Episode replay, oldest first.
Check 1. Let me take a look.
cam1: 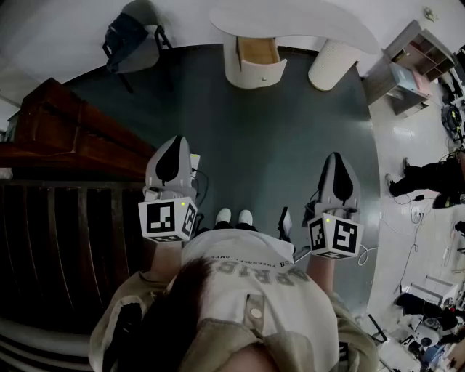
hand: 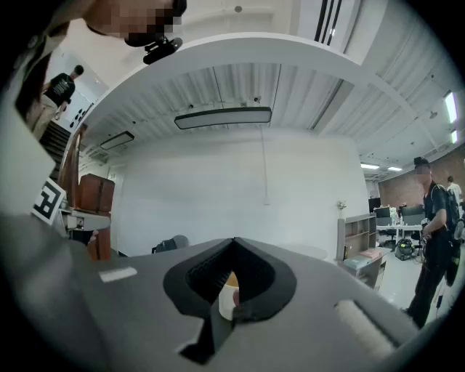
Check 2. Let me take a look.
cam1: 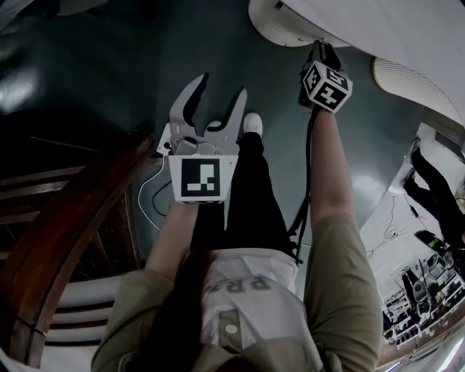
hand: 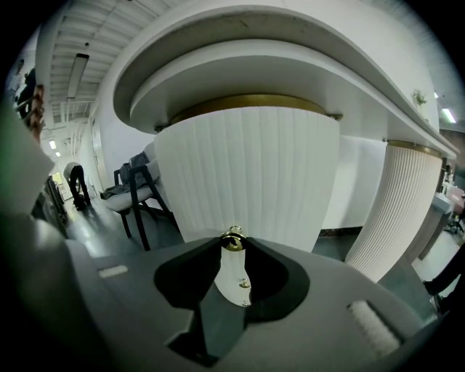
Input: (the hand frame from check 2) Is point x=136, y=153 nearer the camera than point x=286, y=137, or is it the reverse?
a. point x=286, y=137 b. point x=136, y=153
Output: a
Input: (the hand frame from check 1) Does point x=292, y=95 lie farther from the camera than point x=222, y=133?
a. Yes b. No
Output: b
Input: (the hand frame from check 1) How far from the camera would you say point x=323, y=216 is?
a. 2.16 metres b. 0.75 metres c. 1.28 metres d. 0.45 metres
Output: c
